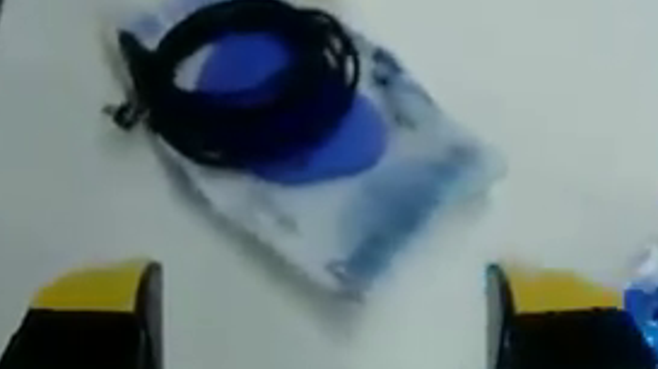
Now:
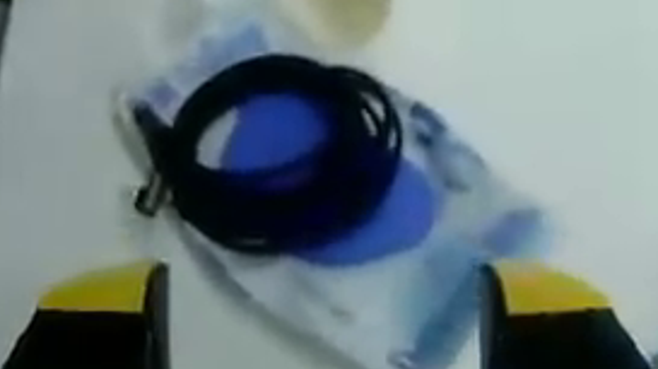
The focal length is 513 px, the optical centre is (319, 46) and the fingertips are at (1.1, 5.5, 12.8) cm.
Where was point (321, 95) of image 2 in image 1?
[291, 35]
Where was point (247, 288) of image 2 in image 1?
[208, 196]
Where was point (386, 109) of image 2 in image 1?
[346, 47]
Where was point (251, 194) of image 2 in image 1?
[219, 114]
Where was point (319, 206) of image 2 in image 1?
[278, 128]
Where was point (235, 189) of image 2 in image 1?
[205, 109]
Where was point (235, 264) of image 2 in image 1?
[199, 175]
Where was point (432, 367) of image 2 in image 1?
[365, 277]
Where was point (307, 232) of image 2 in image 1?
[265, 151]
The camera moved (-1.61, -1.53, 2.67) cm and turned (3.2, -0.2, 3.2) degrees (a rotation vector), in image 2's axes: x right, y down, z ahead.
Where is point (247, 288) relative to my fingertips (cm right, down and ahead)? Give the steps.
Same point in image 1: (208, 196)
Lens distortion: too large to triangulate
Depth by eye ≈ 18.6 cm
Right of the camera ≈ -2.9 cm
Down from the camera ≈ 9.6 cm
Offset = (right, down, depth) − fingertips = (-2.9, 9.6, 18.6) − (1.1, 5.5, 12.8) = (-4.0, 4.1, 5.8) cm
Would the fingertips close on that exact spot? no
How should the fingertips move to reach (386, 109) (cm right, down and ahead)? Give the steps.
Same point in image 1: (346, 47)
Lens distortion: small
Without the rotation = (346, 47) rotated by (-3.2, 0.2, -3.2) degrees = (349, 74)
Disparity in x = 349 − 386 = -37 px
Pixels from centre = 349 − 319 = 30 px
Depth = (focal length × move right − pixels from centre × move ahead) ÷ disparity = (513 × (-1.61) − 30 × 2.67) ÷ (-37) = (-825.93 − 80.1) ÷ (-37) = -906.03 ÷ (-37) = 24.5 cm
Right of the camera = (x − centre x) × depth ÷ focal length = (386 − 319) × 24.5 ÷ 513 = 3.2 cm
Down from the camera = (y − centre y) × depth ÷ focal length = (109 − 46) × 24.5 ÷ 513 = 3.0 cm
Offset = (right, down, depth) − fingertips = (3.2, 3.0, 24.5) − (1.1, 5.5, 12.8) = (2.1, -2.5, 11.7) cm
Would the fingertips close on that exact spot? no
